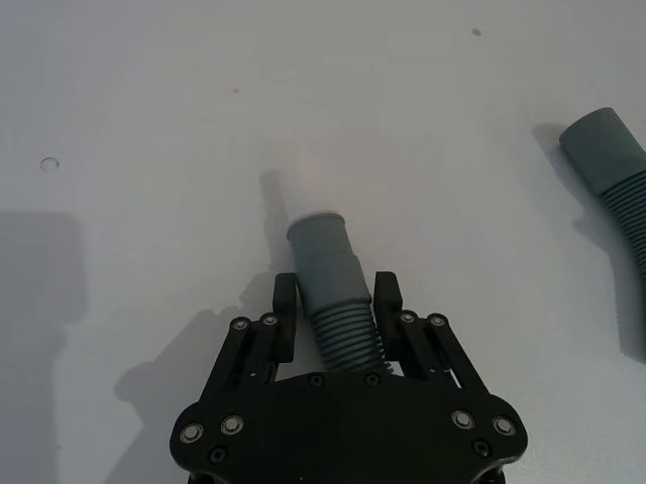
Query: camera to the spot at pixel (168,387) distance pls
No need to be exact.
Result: It's roughly 13 cm from the lens.
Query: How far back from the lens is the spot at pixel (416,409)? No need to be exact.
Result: Around 10 cm.
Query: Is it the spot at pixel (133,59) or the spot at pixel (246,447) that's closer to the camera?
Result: The spot at pixel (246,447) is in front.
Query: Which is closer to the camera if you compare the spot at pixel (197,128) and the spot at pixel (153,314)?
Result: The spot at pixel (153,314), by the look of it.
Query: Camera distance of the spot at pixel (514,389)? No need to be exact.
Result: Roughly 16 cm from the viewpoint.
